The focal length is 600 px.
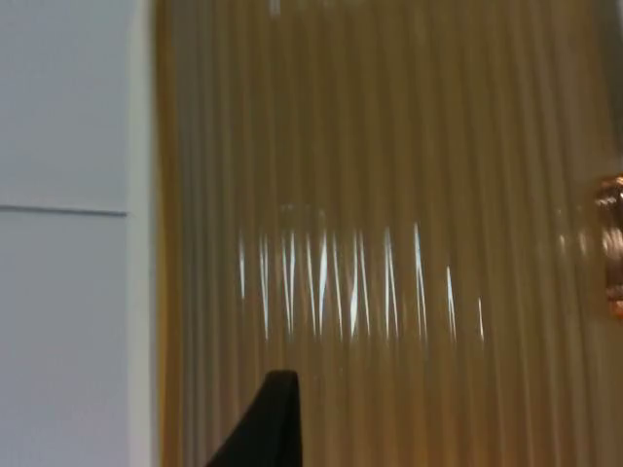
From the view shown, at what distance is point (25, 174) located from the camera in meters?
0.425

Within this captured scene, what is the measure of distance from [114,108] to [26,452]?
264mm

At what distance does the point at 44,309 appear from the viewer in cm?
43.6

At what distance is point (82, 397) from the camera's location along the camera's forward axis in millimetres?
461

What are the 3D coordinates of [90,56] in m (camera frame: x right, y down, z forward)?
(-0.165, -0.137, 0.442)

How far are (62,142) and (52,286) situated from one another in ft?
0.344

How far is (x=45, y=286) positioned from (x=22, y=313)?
0.078ft

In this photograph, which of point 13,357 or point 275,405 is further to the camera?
point 13,357

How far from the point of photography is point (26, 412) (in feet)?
1.442

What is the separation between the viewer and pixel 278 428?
0.293 feet

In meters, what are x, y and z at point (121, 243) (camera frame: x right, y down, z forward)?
(-0.150, 0.000, 0.464)

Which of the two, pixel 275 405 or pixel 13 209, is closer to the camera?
pixel 275 405

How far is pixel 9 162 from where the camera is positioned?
0.418 metres

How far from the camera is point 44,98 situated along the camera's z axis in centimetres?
42.7

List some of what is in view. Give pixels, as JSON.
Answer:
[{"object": "ribbed lid", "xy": [389, 244]}]

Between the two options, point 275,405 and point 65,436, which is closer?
point 275,405

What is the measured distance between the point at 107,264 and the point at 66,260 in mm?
30

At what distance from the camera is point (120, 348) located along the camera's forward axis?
0.473 meters
